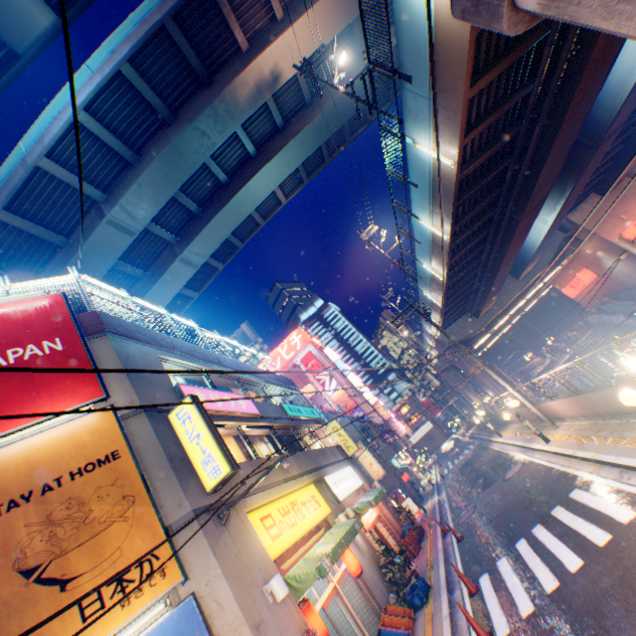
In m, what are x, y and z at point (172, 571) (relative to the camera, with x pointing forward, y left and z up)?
(6.17, 2.83, -4.93)

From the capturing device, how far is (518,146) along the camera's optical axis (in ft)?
41.9

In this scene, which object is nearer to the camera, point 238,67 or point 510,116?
point 510,116

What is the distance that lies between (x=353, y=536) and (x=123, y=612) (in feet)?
23.7

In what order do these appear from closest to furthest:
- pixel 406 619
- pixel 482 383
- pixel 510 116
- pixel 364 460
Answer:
pixel 406 619 → pixel 510 116 → pixel 364 460 → pixel 482 383

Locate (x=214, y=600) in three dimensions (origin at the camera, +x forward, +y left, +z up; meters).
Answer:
(6.21, 2.03, -5.52)

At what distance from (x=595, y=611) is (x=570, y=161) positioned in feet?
68.6

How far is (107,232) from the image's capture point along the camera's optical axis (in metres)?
18.8

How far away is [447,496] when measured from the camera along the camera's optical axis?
73.9ft

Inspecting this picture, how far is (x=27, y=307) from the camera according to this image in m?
9.37

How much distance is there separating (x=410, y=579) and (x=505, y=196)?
17.7m

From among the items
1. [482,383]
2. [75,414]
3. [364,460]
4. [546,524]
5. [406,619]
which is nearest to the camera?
[75,414]

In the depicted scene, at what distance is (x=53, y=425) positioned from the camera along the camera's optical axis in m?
7.43

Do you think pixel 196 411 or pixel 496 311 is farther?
pixel 496 311

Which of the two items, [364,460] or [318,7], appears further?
[364,460]

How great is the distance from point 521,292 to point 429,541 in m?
25.9

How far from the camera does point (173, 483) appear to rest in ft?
24.4

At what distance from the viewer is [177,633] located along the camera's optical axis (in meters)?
5.61

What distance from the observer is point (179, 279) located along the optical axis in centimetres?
2448

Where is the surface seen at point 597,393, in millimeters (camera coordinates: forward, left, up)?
(10820, -9518, -2553)

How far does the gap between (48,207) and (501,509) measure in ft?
87.6

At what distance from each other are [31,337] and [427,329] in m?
32.5

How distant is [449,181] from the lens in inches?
493
